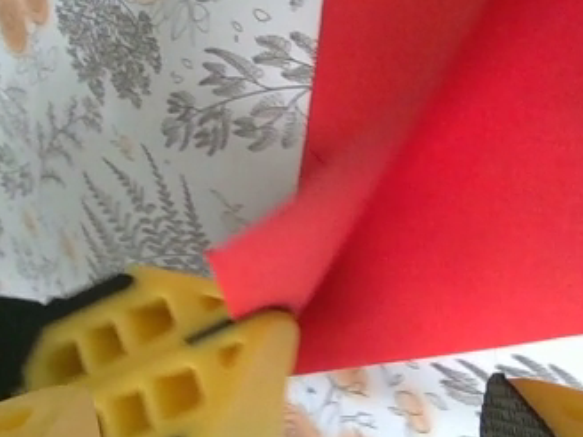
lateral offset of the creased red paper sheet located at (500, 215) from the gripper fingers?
right: 1.9 inches

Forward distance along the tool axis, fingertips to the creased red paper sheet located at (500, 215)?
2.5 inches

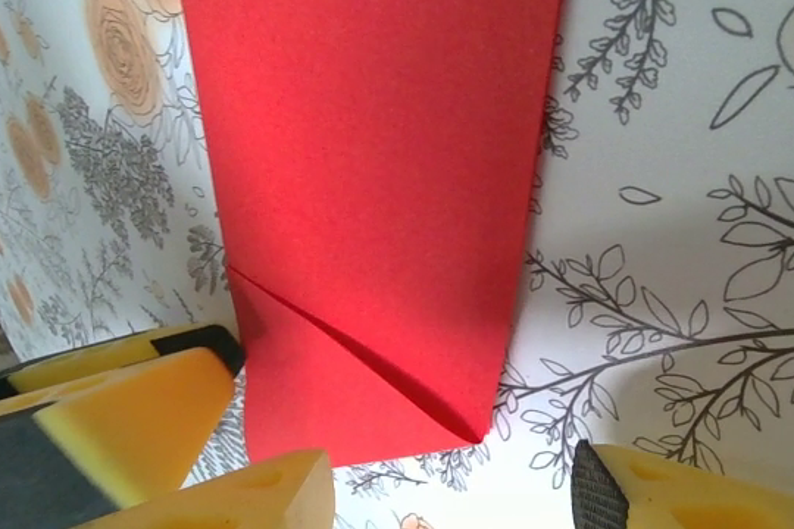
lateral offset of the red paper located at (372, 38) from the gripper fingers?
left: 0.6 inches

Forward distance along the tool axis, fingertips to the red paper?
1.3 inches

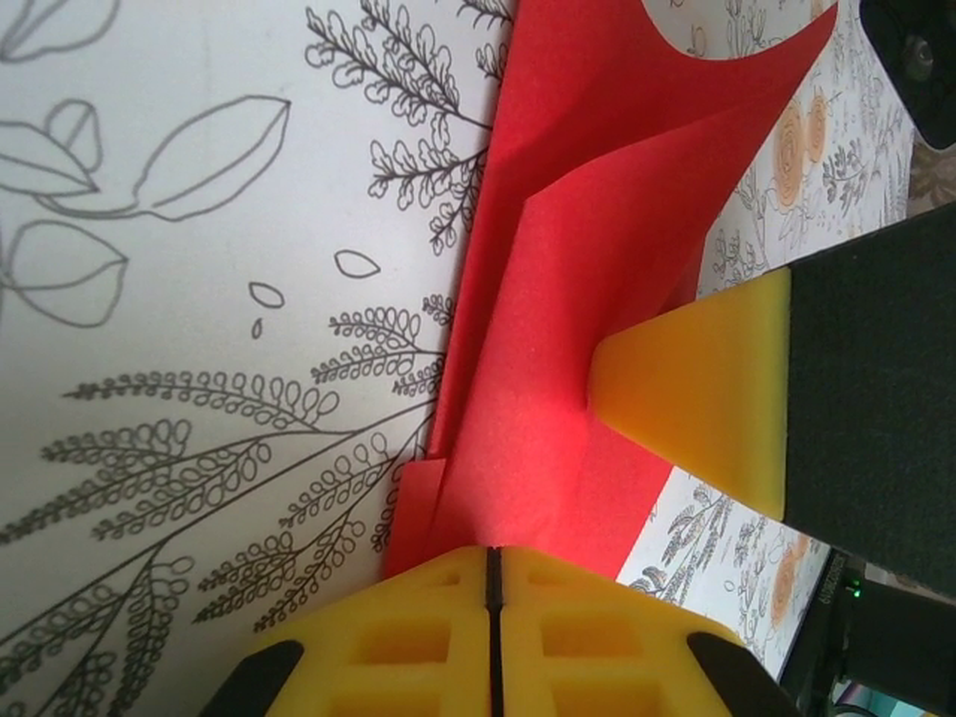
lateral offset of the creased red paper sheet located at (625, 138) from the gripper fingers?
right: 1.0 inches

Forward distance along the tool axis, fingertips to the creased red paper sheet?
2.0 inches

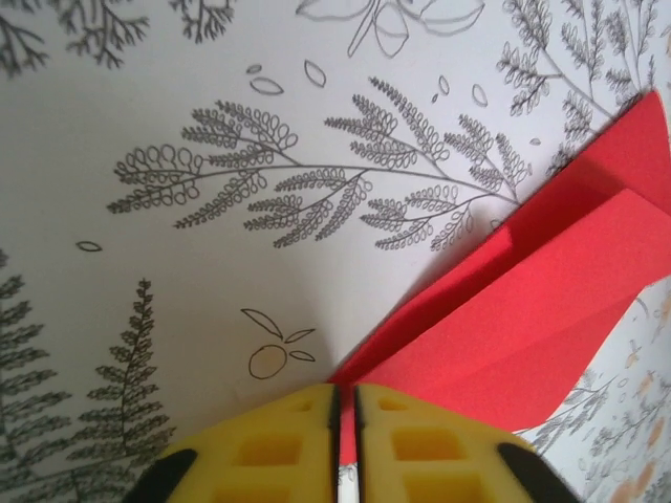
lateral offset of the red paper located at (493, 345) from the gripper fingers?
right: 1.8 inches

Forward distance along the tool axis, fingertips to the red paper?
1.3 inches

